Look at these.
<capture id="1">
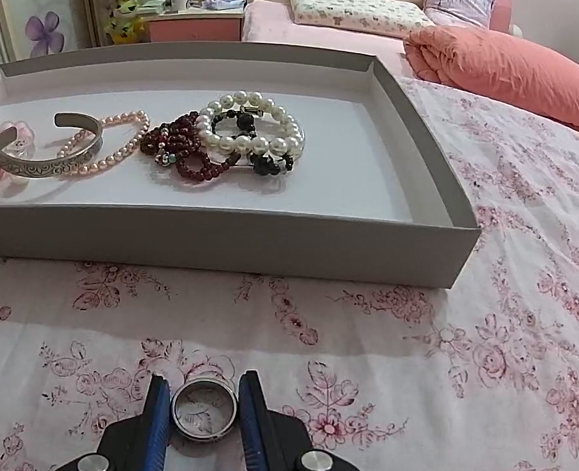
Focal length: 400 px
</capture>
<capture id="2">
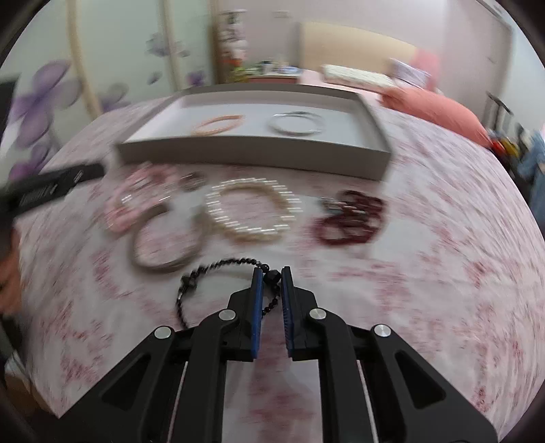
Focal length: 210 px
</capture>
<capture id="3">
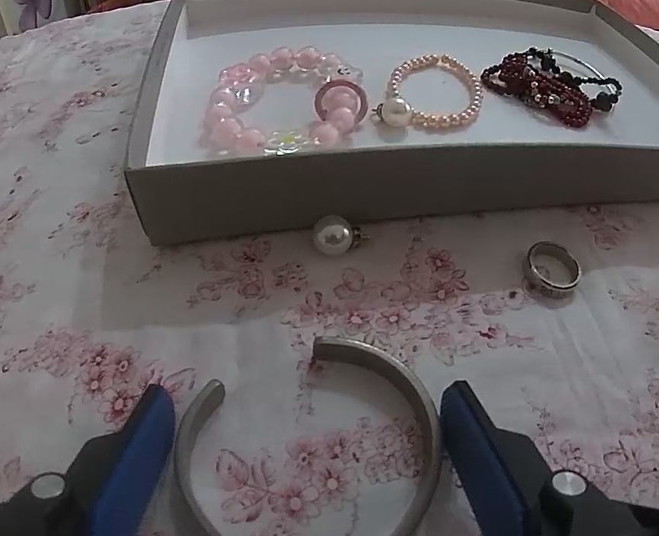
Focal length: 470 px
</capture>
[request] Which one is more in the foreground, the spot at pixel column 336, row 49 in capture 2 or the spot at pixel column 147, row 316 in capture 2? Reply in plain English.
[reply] The spot at pixel column 336, row 49 in capture 2 and the spot at pixel column 147, row 316 in capture 2 differ in depth, and the closer of them is the spot at pixel column 147, row 316 in capture 2.
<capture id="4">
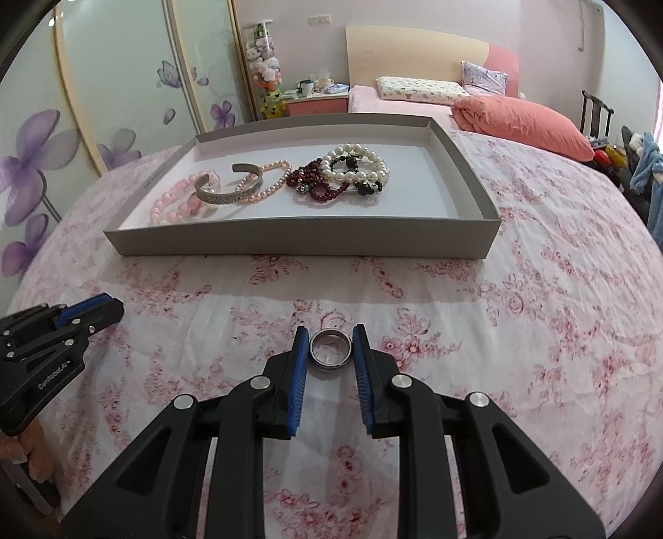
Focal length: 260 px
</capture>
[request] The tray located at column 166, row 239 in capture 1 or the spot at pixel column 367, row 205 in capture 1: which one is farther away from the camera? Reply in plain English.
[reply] Between the tray located at column 166, row 239 in capture 1 and the spot at pixel column 367, row 205 in capture 1, the one lying at greater depth is the spot at pixel column 367, row 205 in capture 1.
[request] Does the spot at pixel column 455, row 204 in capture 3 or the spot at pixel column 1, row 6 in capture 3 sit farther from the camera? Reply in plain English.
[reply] Seen from the camera, of the spot at pixel column 455, row 204 in capture 3 and the spot at pixel column 1, row 6 in capture 3 the further one is the spot at pixel column 1, row 6 in capture 3.
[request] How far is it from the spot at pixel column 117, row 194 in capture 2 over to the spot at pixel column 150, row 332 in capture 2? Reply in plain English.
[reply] The direct distance between the spot at pixel column 117, row 194 in capture 2 and the spot at pixel column 150, row 332 in capture 2 works out to 15.6 centimetres.
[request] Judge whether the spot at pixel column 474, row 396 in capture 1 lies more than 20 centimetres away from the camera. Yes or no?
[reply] No.
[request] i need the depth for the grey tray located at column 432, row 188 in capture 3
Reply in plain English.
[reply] The camera sees the grey tray located at column 432, row 188 in capture 3 at a depth of 15.3 centimetres.
